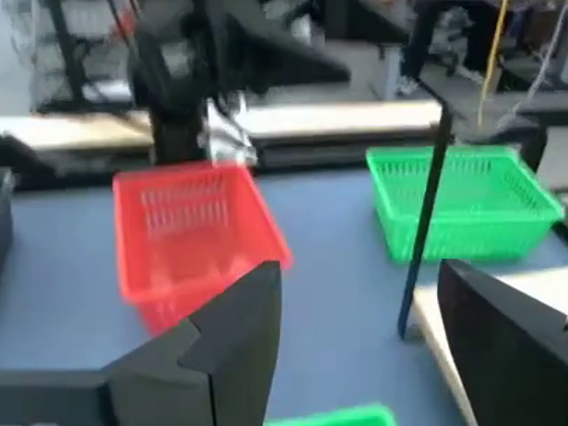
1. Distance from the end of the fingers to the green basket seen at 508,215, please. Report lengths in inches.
About 12.4 in straight-line.
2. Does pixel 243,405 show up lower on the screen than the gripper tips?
Yes.
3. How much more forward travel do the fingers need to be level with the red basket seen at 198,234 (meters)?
0.285 m more.
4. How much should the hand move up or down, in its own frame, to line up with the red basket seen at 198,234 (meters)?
It's 0.121 m down in the gripper's frame.
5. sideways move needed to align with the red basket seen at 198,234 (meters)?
Should be 0.117 m to the left.
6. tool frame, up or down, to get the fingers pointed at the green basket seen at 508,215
Move the gripper down.
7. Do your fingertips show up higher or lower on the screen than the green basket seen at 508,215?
The fingertips are lower in the camera image.
